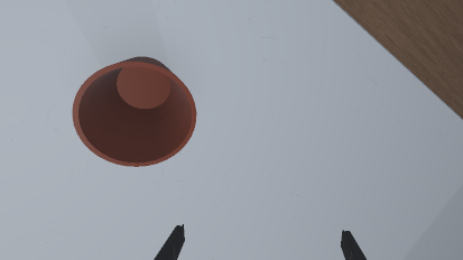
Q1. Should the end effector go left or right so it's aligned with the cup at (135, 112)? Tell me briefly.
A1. Should be left.

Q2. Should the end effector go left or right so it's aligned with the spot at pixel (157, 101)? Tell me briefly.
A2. Should be left.

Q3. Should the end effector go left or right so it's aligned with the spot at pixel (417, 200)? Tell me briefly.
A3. Should be right.

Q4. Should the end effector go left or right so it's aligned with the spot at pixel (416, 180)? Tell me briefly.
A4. Should be right.

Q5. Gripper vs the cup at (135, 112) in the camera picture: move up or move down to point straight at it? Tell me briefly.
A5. Direction: up.

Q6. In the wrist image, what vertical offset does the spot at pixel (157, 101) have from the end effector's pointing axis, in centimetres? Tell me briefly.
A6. That's 5.1 centimetres up, gripper frame.

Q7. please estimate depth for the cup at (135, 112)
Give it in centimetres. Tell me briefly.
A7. It's roughly 22.8 centimetres from the lens.

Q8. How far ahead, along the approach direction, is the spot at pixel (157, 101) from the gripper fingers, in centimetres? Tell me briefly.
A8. 10.7 centimetres from the fingertips.

